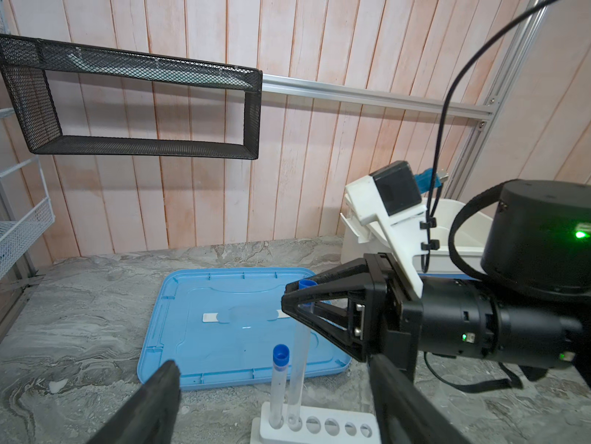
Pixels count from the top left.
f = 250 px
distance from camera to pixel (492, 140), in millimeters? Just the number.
813
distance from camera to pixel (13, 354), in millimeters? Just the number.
329
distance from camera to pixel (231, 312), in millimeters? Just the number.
456
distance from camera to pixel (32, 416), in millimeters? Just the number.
273
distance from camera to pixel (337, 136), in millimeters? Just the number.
675
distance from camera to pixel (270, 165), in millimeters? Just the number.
631
